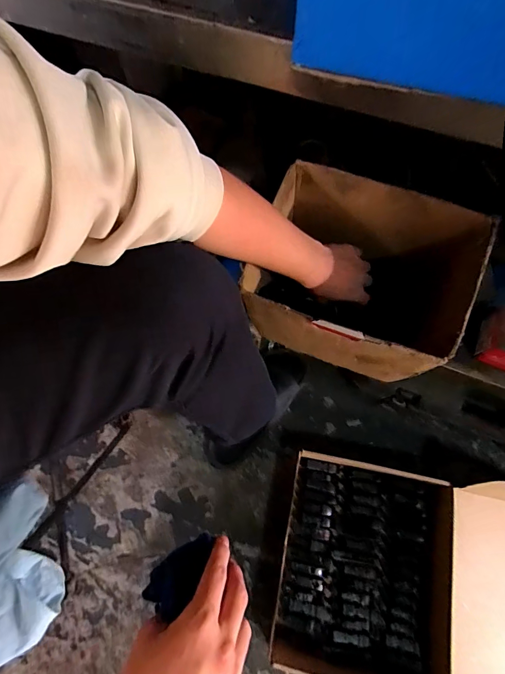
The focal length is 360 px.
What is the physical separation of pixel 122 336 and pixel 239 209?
0.159 m

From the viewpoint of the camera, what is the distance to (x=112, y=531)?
0.684m

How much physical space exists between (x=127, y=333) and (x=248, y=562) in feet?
1.915

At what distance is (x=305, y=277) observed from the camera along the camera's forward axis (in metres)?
0.455

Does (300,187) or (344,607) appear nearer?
(300,187)

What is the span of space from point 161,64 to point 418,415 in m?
0.703

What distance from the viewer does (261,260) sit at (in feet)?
1.305

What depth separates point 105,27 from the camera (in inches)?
11.81

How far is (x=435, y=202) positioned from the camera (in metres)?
0.450

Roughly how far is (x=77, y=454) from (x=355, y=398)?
0.589 m

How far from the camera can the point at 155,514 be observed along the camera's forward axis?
2.295ft

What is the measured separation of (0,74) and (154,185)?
9.4 cm

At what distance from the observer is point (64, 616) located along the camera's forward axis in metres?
0.636

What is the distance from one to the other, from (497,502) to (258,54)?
77.4 cm

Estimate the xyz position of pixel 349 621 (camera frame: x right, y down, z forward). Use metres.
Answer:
(0.167, 0.491, 0.623)

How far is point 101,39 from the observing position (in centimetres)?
31.2

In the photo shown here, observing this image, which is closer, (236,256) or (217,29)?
(217,29)

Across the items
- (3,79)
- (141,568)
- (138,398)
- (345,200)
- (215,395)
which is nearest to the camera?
(3,79)

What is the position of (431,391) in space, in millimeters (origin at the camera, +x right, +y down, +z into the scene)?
(356, 109, 731)

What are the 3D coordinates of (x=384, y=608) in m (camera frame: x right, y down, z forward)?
(0.233, 0.480, 0.639)

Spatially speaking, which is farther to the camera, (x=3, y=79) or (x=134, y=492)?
(x=134, y=492)

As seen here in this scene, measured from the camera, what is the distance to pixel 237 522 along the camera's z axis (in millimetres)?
704

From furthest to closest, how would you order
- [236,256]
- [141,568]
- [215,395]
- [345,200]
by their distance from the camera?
[141,568] → [215,395] → [345,200] → [236,256]
